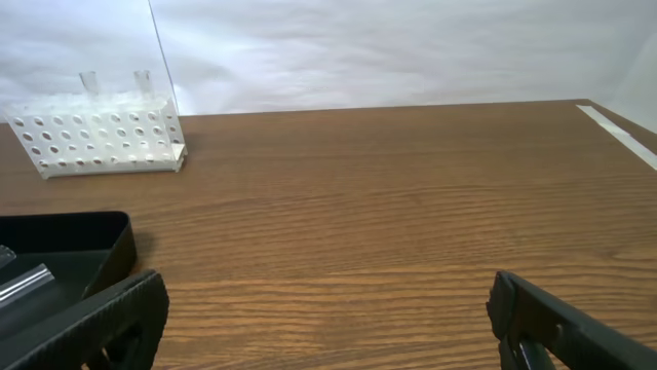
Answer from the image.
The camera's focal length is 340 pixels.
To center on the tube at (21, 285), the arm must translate left.
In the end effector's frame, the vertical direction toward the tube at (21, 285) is down.
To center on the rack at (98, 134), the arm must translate left.
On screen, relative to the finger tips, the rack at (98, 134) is higher.
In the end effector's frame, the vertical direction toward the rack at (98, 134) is down.
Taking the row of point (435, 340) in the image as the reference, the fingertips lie above it.
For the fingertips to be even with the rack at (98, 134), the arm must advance 12.4 inches.
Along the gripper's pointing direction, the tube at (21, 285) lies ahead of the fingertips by 5.5 inches.
